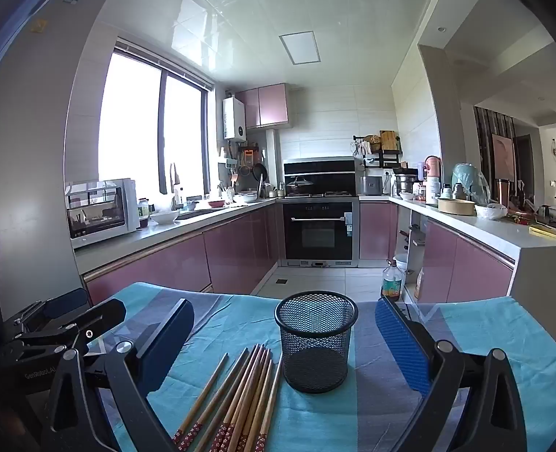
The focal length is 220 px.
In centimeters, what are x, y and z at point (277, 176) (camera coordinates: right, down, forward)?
(-0.8, -61.9, 274.2)

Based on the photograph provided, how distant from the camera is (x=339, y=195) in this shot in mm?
2265

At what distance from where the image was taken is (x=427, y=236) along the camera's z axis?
1.034 m

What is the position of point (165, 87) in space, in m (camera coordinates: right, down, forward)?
(-0.975, -1.211, 1.483)

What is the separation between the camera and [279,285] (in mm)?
2007

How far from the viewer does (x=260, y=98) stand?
2.407 meters

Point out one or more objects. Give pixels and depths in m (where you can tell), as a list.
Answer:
- oil bottle [391, 281]: 1.474 m
- oven [318, 230]: 2.286 m
- mesh holder [316, 342]
- chopsticks [246, 395]: 0.178 m

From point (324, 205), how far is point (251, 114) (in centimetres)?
142.1

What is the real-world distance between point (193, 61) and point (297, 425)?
2.406 metres

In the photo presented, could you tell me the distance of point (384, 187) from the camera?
2.254m

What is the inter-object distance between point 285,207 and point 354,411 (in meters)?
2.214

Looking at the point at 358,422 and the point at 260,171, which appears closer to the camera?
the point at 358,422

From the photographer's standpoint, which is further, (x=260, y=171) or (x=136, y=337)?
(x=260, y=171)

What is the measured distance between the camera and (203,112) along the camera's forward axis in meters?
2.112

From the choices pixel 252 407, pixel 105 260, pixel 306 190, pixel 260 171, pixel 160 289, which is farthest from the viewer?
pixel 260 171

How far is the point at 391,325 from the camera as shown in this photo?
0.087 m

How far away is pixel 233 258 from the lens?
1.430 m

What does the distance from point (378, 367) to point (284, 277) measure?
201.1cm
